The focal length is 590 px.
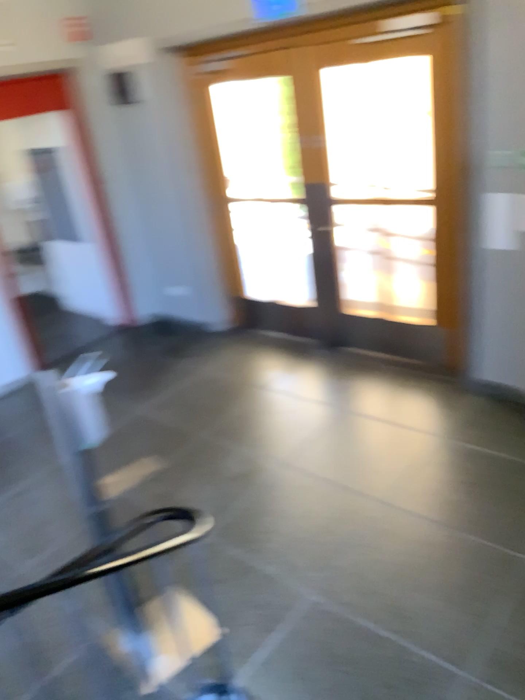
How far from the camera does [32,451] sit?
4.11 meters

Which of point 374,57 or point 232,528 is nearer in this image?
point 232,528

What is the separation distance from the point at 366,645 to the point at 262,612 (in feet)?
1.55

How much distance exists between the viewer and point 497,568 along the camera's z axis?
2609 mm

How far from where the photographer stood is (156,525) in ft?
10.5

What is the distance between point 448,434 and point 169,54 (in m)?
3.61

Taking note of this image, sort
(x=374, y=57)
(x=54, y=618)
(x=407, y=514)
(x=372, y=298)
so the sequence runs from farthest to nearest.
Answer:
1. (x=372, y=298)
2. (x=374, y=57)
3. (x=407, y=514)
4. (x=54, y=618)

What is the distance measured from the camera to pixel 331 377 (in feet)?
14.4

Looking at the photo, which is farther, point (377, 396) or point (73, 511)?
point (377, 396)

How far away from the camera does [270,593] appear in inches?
106

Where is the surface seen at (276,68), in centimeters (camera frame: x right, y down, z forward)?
(10, -191, 410)

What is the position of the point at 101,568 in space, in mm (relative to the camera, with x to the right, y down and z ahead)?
(-788, 1115, 2891)

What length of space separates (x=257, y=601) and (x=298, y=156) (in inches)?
119

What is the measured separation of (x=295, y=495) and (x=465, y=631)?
1144 mm

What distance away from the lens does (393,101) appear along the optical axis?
3.66m

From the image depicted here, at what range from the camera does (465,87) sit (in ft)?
10.6

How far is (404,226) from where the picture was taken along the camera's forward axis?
13.1ft

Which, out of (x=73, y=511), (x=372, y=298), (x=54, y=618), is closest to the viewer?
(x=54, y=618)

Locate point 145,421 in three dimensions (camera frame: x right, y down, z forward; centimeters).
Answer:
(-83, 56, 420)

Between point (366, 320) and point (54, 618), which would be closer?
point (54, 618)

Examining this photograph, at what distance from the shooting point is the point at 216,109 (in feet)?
15.1

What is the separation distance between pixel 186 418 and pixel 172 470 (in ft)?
1.90

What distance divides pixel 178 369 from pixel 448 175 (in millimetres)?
2607
